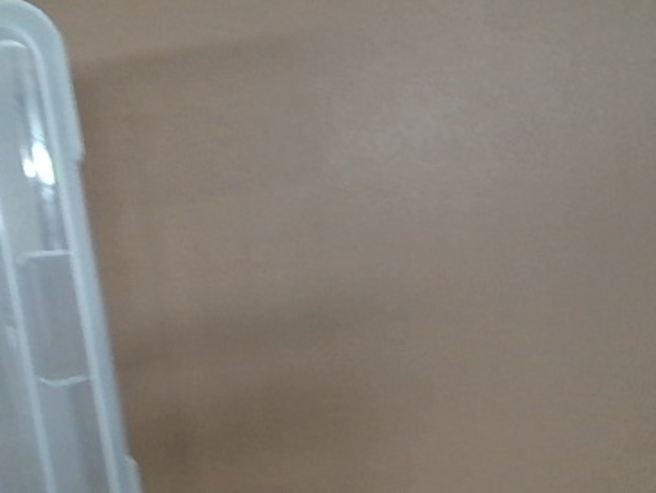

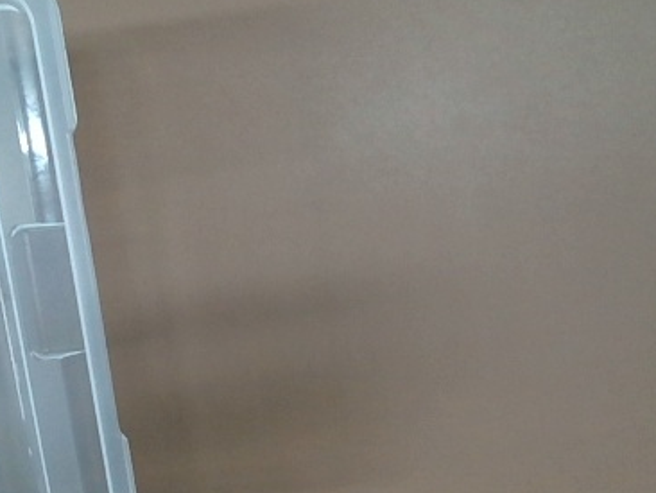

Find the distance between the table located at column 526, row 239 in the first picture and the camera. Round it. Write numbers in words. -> twenty-four inches
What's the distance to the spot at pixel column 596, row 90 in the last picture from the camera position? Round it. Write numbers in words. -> twenty-three inches
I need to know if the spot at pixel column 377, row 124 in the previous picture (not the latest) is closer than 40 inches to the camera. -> yes
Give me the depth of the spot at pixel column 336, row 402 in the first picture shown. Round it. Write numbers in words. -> twenty-four inches
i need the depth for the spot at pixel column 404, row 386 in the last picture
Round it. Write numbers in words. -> twenty-four inches
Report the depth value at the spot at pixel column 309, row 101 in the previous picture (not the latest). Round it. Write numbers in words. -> twenty-four inches
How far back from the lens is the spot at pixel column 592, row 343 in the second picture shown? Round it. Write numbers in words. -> twenty-three inches
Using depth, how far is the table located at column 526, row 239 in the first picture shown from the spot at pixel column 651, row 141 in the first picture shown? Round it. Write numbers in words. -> five inches
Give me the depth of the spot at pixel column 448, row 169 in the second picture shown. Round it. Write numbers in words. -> twenty-three inches
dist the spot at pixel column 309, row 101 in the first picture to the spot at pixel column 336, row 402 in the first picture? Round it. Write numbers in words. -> ten inches
